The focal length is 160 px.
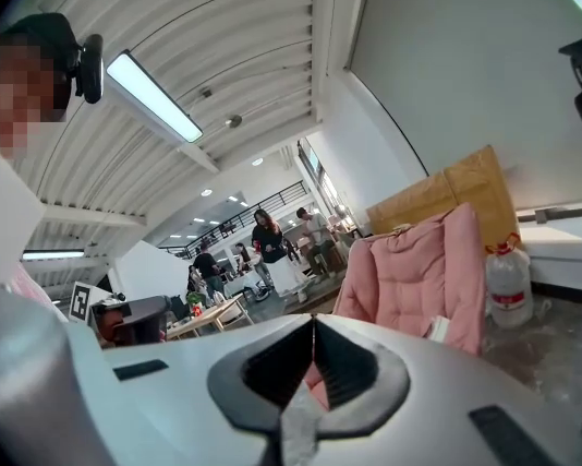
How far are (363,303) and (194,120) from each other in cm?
238.5

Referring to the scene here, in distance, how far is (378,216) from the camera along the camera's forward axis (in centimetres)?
201.9

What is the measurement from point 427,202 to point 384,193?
2.473 ft

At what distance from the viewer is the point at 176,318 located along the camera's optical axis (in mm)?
3659

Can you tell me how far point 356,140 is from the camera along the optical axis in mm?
1796

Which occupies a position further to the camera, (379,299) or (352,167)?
(352,167)

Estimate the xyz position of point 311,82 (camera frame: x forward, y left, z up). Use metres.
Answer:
(1.758, -0.207, 2.014)

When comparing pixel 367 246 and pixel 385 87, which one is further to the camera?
pixel 385 87

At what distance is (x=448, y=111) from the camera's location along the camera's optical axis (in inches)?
27.25

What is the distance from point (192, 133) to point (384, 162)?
80.09 inches

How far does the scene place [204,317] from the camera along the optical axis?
1760 millimetres

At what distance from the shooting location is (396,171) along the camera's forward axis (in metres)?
1.421

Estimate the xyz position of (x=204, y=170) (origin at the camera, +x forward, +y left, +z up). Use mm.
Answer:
(2515, 1429, 1001)

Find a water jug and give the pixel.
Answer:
(507,282)

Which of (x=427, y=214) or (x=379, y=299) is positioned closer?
(x=379, y=299)

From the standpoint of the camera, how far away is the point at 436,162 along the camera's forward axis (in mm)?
1046

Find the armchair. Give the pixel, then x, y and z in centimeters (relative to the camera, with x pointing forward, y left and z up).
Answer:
(423, 275), at (49.6, -49.2, -16.3)

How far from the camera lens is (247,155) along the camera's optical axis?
2.498 m

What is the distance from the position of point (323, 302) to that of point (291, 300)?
22.99 inches
